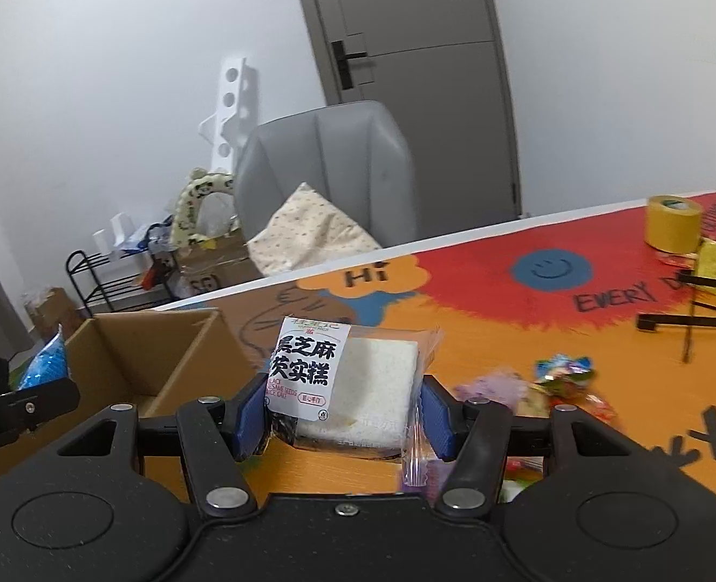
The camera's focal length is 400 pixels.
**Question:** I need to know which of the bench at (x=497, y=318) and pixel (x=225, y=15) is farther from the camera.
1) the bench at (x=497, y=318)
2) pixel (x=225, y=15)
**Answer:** 2

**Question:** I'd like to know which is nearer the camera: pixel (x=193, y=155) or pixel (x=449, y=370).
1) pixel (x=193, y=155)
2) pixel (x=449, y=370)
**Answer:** 2

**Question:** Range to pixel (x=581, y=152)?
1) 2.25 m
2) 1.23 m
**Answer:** 2

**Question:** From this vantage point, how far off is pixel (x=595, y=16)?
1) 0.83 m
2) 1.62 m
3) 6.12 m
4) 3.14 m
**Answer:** 1

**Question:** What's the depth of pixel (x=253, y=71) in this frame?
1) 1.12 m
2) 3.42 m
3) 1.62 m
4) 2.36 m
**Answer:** 3

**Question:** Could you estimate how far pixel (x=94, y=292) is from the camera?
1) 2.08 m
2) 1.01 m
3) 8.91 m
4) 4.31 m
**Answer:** 1

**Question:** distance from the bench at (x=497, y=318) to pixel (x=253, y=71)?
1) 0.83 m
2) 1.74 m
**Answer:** 2

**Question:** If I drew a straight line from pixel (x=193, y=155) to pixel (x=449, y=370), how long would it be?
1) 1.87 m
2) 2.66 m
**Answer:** 1

